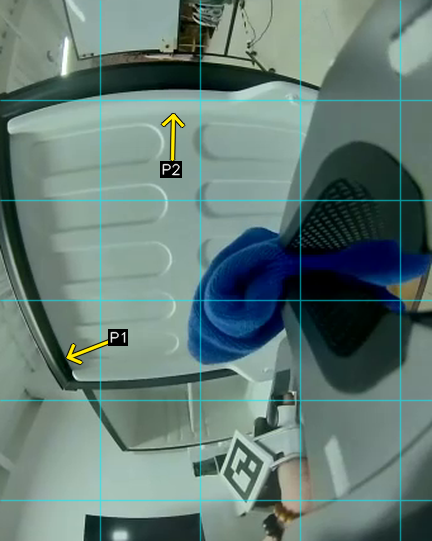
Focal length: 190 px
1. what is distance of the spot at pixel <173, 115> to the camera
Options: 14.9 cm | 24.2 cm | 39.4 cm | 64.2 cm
14.9 cm
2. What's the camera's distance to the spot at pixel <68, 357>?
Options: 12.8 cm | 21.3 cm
21.3 cm
